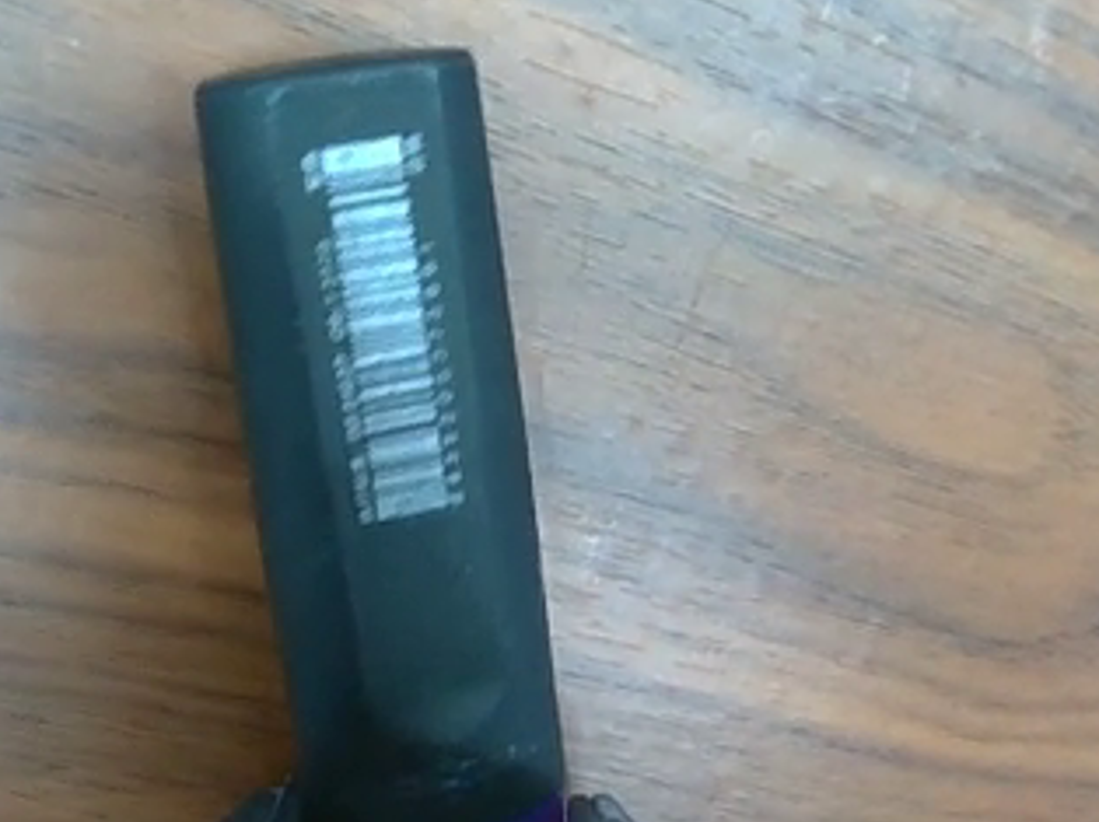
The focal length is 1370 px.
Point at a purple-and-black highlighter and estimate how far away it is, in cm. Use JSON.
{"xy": [351, 190], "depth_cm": 11.2}
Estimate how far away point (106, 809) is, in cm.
14.7
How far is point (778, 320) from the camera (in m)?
0.14
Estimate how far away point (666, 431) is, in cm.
14.2
